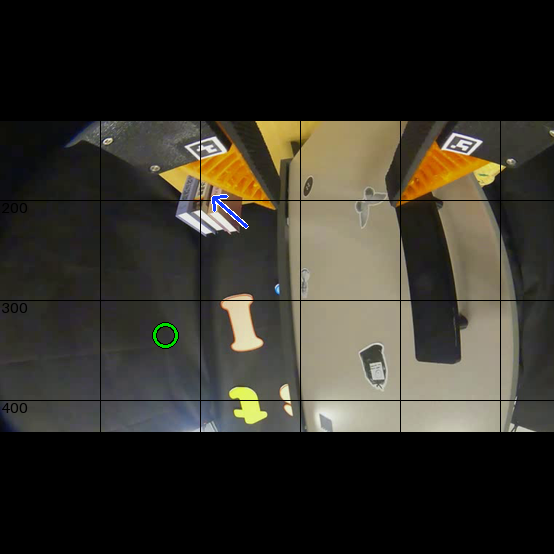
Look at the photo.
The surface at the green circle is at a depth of 103.8 centimeters.
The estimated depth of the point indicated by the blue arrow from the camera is 63.1 centimeters.
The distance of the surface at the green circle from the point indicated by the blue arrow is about 78.1 centimeters.
